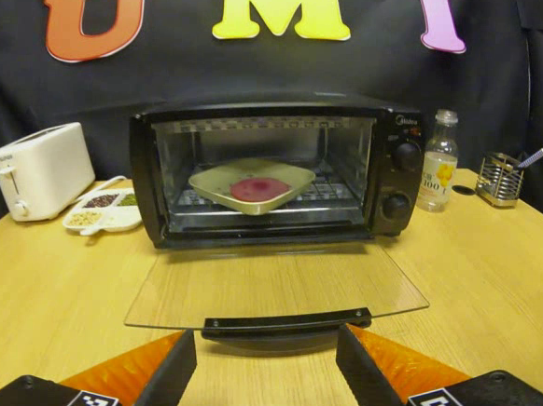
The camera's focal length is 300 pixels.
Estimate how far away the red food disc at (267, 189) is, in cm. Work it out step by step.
True span ≈ 7.5 cm
Endpoints: (229, 189), (289, 189)
Span in pixels = 289 − 229 = 60 px
Depth = focal length × true span ÷ span in pixels = 300 × 7.5 ÷ 60 = 37.5 cm
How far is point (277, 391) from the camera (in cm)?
18.1
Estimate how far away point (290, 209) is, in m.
0.36
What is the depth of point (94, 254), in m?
0.35
